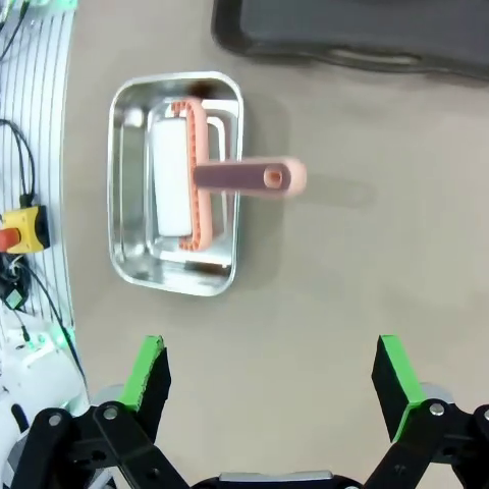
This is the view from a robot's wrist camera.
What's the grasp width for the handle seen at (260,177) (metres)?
0.024 metres
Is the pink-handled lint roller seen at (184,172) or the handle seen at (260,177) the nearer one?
the handle
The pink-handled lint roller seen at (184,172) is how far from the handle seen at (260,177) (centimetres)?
9.7 centimetres
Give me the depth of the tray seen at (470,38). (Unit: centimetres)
26.6 centimetres
